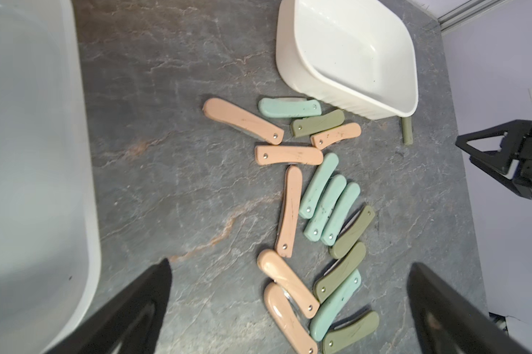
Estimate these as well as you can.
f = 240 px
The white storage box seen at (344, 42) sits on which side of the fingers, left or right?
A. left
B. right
B
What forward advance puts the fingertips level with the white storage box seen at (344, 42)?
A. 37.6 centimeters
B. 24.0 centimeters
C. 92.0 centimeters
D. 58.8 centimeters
A
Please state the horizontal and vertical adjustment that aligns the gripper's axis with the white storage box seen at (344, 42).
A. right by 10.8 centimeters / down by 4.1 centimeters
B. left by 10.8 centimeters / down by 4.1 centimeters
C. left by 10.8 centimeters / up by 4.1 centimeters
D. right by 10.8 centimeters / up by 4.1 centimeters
D
